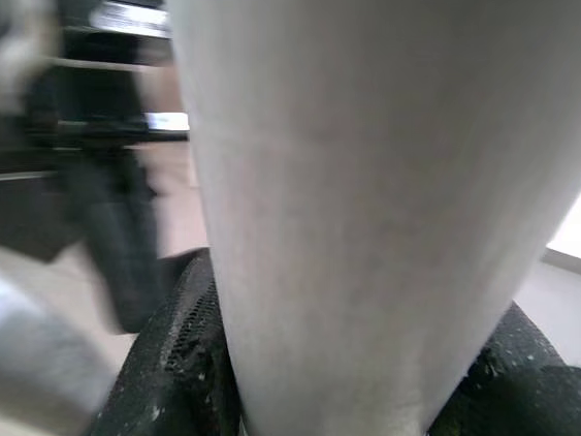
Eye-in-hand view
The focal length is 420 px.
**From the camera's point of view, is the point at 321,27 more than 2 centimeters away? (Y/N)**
Y

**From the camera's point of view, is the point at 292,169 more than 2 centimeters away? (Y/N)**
Y

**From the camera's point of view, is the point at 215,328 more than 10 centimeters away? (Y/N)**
N

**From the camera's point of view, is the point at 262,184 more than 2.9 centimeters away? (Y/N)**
Y

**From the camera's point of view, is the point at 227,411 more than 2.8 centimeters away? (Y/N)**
Y

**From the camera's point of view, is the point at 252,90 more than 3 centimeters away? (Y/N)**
Y

